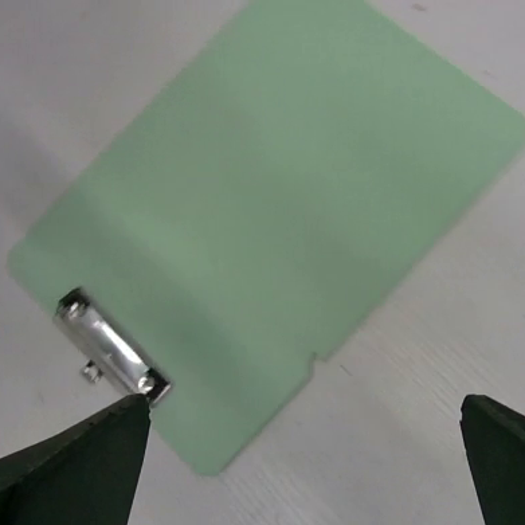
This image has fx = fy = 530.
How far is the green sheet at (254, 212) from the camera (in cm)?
35.5
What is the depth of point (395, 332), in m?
0.325
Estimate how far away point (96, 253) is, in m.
0.368
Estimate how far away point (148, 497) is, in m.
0.337
